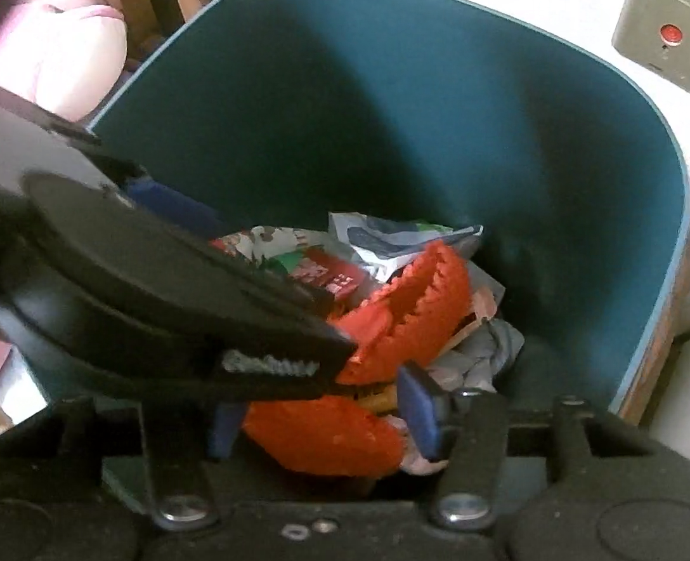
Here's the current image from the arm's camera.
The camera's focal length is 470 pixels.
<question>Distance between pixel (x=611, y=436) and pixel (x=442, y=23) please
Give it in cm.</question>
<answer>Looks like 19.8 cm.</answer>
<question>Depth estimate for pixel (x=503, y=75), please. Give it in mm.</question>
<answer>About 208 mm from the camera.</answer>
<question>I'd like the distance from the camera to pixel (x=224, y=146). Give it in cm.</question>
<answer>Looks like 25.6 cm.</answer>
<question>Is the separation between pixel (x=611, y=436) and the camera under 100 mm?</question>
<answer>yes</answer>
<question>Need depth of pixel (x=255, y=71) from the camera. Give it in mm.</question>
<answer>Depth: 238 mm.</answer>
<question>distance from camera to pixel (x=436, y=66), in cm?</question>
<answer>It's 22.9 cm away.</answer>
